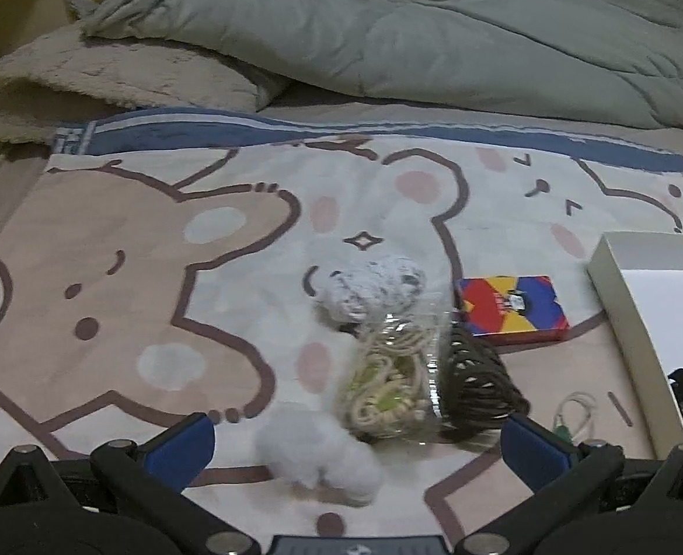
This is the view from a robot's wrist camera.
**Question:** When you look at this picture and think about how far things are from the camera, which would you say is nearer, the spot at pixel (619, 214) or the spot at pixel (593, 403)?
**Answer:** the spot at pixel (593, 403)

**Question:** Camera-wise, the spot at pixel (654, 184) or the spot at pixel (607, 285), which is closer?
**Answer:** the spot at pixel (607, 285)

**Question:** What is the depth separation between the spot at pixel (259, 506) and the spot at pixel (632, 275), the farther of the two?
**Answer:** 0.134 m

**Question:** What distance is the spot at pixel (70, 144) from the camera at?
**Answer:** 0.508 m

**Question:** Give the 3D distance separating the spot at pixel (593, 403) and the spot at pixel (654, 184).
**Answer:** 0.391 m

